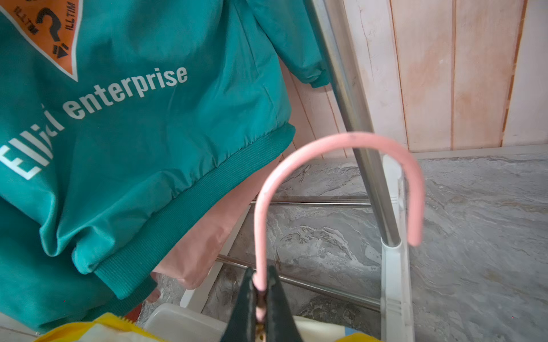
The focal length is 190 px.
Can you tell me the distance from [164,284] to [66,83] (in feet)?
1.81

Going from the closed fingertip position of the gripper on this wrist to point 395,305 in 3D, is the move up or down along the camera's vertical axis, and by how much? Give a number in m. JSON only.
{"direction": "down", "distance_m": 0.110}

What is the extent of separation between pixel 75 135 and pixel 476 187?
54.7cm

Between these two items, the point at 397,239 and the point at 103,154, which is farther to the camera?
the point at 397,239

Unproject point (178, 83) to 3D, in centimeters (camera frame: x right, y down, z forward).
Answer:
(-10.2, -9.6, 23.2)

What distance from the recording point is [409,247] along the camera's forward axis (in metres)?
0.31

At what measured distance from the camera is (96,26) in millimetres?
169

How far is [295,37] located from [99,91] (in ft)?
0.83

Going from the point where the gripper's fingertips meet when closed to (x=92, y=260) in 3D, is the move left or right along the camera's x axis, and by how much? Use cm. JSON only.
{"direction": "left", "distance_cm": 14.9}

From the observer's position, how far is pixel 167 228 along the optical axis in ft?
0.69

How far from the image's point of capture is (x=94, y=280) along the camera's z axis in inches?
7.40

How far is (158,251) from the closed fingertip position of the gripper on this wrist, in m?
0.15

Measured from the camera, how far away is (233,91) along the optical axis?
0.27 metres

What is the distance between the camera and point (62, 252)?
0.17 metres

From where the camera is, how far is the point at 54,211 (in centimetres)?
15.5

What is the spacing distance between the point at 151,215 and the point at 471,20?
1.606 ft

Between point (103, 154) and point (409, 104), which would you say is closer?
point (103, 154)

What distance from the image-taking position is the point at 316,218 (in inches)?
17.14

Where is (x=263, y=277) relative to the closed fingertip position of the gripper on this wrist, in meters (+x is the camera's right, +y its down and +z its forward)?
(0.000, -0.009, -0.017)

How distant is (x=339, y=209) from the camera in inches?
16.49

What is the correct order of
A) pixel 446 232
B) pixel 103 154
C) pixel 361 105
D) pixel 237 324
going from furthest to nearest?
1. pixel 446 232
2. pixel 103 154
3. pixel 361 105
4. pixel 237 324

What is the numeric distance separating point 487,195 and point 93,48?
53.9 cm

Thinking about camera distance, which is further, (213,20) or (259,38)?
(259,38)

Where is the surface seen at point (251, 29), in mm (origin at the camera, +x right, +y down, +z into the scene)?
(-15, -170, 251)

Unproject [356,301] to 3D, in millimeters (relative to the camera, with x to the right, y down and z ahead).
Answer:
(135, 178, 274)

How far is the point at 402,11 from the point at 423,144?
247mm

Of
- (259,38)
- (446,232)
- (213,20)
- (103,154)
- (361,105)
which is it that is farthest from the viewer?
(446,232)
